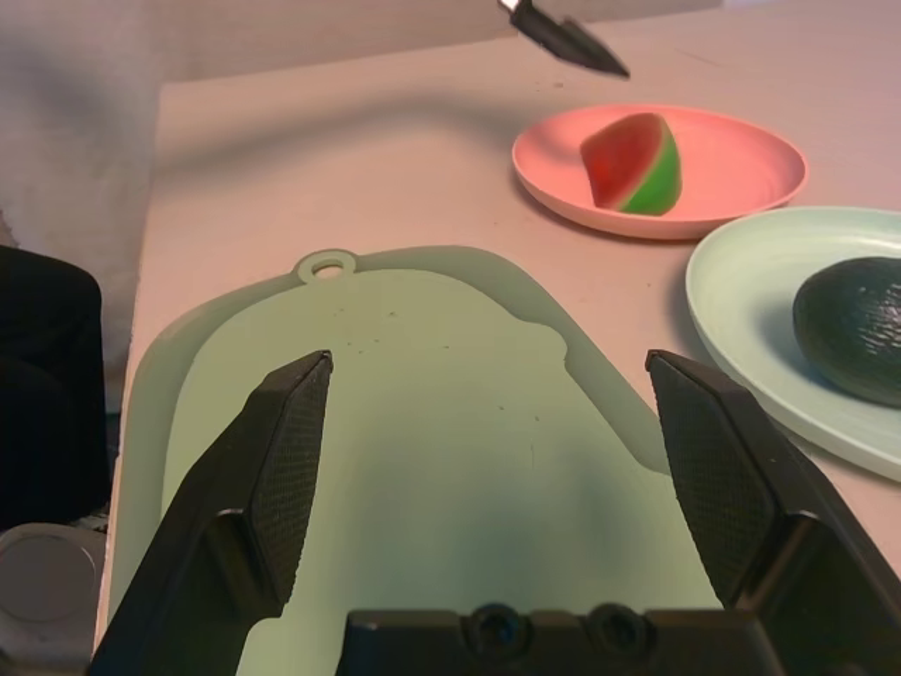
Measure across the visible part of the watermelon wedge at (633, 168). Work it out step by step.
Real size ≈ 5.8 cm
Endpoints: (591, 180), (679, 156)
Apparent size = √((679 - 591)² + (180 - 156)²) = 91 px
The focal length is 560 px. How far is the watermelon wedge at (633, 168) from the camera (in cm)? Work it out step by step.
Distance from the camera = focal length × real size / apparent size = 560 × 5.8 / 91 = 35.7 cm
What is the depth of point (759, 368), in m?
0.245
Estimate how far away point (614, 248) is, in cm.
33.2
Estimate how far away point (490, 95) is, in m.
0.549
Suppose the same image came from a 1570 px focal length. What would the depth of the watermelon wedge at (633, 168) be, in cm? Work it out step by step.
Distance from the camera = focal length × real size / apparent size = 1570 × 5.8 / 91 = 100.1 cm
